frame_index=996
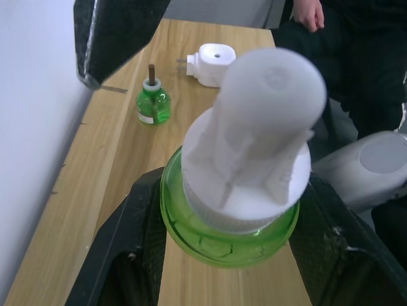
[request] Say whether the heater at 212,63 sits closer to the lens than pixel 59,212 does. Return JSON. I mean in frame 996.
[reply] {"result": false}
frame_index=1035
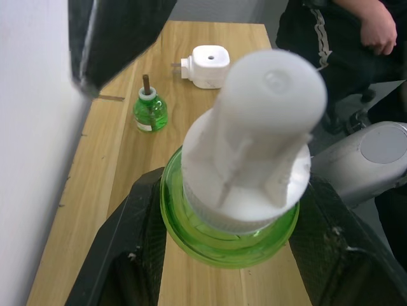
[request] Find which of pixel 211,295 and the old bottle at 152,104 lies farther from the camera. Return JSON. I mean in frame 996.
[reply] {"result": "old bottle at 152,104"}
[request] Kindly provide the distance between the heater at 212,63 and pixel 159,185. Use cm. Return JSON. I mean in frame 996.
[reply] {"result_cm": 30}
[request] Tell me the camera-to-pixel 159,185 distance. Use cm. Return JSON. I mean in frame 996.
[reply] {"result_cm": 8}
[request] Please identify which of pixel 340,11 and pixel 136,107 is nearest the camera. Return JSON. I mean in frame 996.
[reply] {"result": "pixel 136,107"}
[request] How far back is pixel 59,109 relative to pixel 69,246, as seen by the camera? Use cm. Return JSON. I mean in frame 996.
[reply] {"result_cm": 7}
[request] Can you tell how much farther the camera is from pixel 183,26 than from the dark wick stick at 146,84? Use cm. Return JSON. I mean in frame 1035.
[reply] {"result_cm": 19}
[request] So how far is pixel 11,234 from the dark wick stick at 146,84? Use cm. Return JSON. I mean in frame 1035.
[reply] {"result_cm": 20}
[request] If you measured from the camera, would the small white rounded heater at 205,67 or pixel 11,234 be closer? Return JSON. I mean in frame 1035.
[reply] {"result": "pixel 11,234"}
